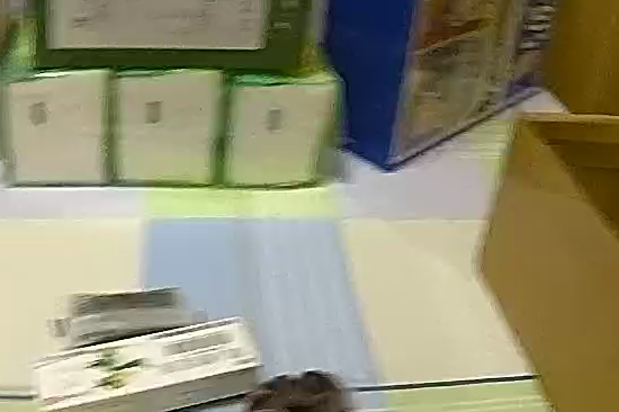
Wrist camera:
**Would the white box at (164, 114) mostly fit inside a crop of the image's left half?**
yes

**If the white box at (164, 114) gets towed away from the middle of the image, which side goes last, left or right?**
right

